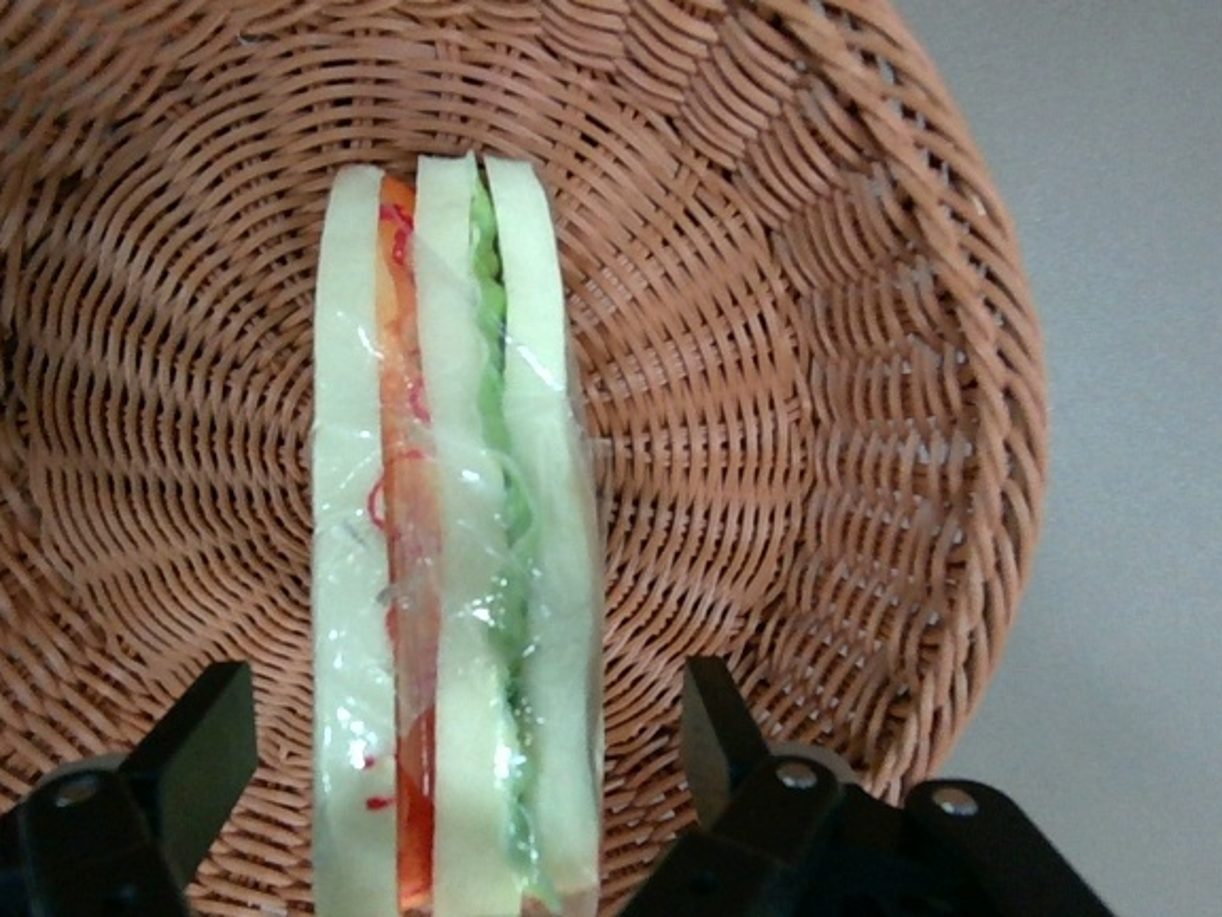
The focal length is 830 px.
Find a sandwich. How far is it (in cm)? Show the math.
Pixel: (455, 538)
Edges: (312, 535), (597, 535)
Apparent span = 597 − 312 = 285 px
True span ≈ 4.8 cm
Depth = focal length × true span / apparent span = 830 × 4.8 / 285 = 14.0 cm
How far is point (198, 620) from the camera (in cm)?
23.7
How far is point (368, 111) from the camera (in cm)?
20.1
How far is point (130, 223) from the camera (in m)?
0.21
